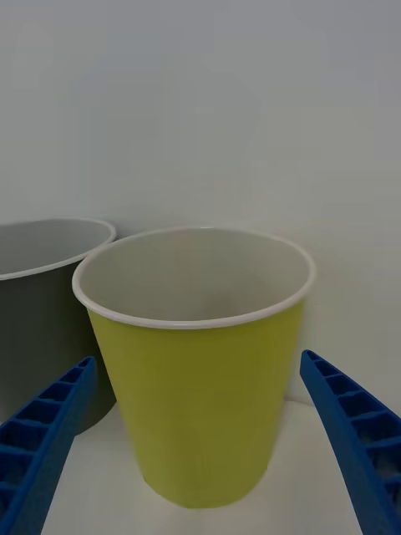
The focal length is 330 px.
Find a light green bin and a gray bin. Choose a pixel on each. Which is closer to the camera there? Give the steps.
Light green bin: pixel (200, 392), depth ≈ 23.6 cm
Gray bin: pixel (42, 326), depth ≈ 31.4 cm
Depths: 23.6 < 31.4
Closer to the camera: light green bin
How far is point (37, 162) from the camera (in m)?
0.459
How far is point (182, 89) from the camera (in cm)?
35.2
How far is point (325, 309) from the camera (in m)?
0.377
